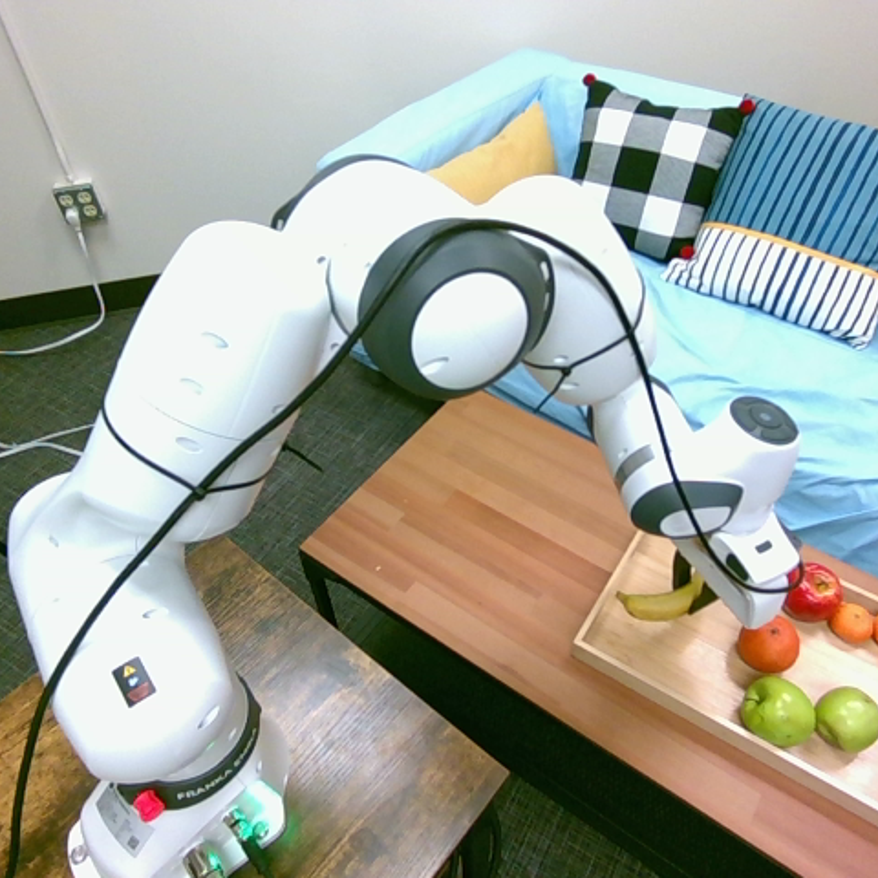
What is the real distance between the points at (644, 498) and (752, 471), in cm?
10.7
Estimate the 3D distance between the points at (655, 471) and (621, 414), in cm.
8.3
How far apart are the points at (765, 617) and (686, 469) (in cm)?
23.3
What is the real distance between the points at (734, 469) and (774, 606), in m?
0.200
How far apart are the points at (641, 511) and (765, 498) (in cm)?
13.2
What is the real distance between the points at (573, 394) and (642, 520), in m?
0.222
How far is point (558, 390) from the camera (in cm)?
57.6
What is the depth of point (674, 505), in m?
0.710
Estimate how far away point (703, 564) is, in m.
0.881
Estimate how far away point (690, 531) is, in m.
0.739
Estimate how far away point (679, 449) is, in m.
0.727
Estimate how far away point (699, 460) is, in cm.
71.4
